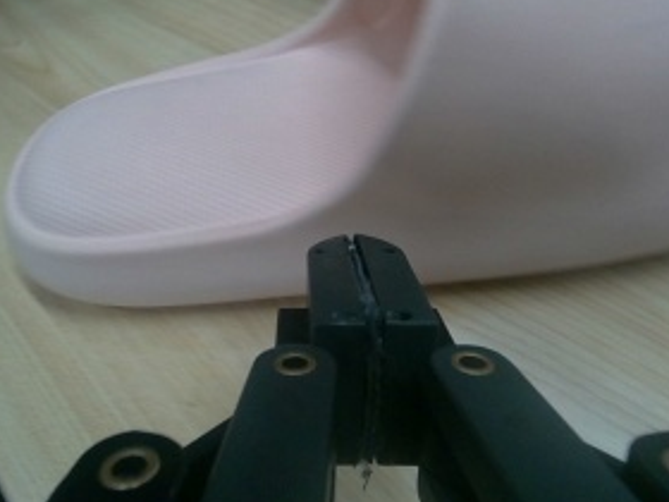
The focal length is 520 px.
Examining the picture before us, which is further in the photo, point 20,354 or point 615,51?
point 20,354

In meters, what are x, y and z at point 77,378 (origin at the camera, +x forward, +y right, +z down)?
(0.148, -0.075, 0.038)

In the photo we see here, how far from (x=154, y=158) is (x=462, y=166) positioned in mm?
91

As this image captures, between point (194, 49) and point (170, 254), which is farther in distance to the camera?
point (194, 49)

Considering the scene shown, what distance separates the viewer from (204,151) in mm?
154

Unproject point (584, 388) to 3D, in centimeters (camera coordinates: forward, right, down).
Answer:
(13.1, 6.1, 3.4)

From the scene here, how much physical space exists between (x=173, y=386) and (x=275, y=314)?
0.04m

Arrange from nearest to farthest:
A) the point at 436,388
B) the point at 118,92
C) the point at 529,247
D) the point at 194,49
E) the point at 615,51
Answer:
the point at 436,388 → the point at 615,51 → the point at 529,247 → the point at 118,92 → the point at 194,49

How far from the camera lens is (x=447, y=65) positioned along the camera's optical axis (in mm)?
105

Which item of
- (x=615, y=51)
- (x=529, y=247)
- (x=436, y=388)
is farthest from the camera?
(x=529, y=247)

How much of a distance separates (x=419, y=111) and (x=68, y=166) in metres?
0.11

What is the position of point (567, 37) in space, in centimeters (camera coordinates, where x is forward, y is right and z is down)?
(10.6, 4.7, -4.3)

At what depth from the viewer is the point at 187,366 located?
0.15 meters

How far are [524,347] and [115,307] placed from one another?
0.12m

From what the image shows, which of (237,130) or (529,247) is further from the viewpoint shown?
(237,130)

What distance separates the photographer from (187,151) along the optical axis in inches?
6.08

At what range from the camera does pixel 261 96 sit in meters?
0.17

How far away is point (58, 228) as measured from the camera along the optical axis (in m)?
0.14

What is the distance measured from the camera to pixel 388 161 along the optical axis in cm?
11.7

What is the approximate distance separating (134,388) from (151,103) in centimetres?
9.1

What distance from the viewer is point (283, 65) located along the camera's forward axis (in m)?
0.18

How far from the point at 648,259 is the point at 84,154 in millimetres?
168

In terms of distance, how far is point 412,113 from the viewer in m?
0.11
